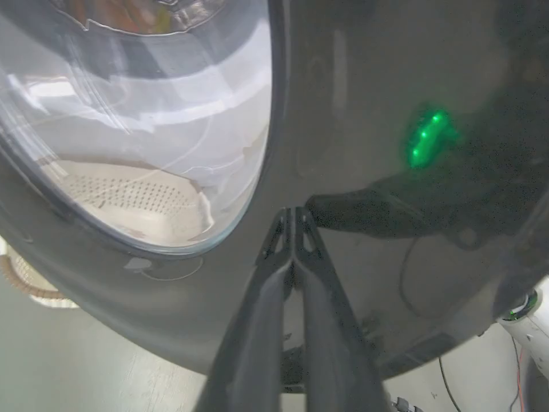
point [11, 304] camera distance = 45 cm
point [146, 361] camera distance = 51 cm
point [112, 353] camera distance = 49 cm
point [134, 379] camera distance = 49 cm
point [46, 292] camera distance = 38 cm
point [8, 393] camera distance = 40 cm
